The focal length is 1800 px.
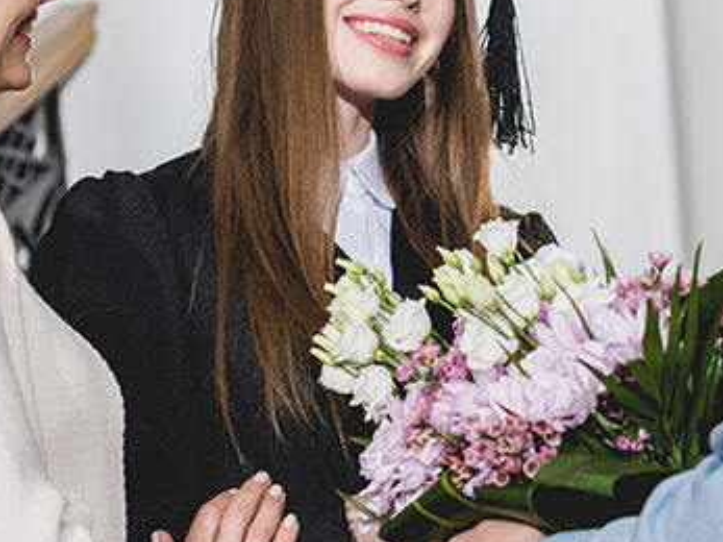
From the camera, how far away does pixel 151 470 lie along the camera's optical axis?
228 centimetres

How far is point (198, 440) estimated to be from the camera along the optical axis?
233 centimetres

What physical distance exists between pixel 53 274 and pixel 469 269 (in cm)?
68

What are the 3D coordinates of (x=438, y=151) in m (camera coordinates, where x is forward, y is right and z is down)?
(2.74, 0.12, -0.18)

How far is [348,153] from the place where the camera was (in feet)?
8.62

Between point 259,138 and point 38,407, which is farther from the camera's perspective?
point 259,138

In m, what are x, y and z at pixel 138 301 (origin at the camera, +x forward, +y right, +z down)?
(2.38, -0.29, 0.04)

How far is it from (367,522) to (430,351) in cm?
22

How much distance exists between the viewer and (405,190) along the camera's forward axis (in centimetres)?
271

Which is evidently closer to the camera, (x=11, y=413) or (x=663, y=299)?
(x=11, y=413)

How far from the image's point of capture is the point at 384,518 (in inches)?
80.1

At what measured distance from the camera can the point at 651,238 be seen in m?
4.08

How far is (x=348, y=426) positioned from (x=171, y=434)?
23 centimetres

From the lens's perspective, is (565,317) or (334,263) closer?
(565,317)

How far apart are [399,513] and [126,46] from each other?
2236mm

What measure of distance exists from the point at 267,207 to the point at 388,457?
22.9 inches

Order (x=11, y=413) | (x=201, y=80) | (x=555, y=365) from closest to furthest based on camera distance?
(x=11, y=413) < (x=555, y=365) < (x=201, y=80)

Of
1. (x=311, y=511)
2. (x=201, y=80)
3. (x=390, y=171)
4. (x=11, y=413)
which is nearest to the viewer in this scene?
(x=11, y=413)

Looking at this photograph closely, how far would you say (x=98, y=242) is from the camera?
243cm

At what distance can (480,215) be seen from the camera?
107 inches

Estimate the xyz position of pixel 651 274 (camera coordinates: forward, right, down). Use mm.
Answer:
(1986, 315, 3)

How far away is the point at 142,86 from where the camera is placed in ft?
13.2

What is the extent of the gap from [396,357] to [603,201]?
2094 millimetres
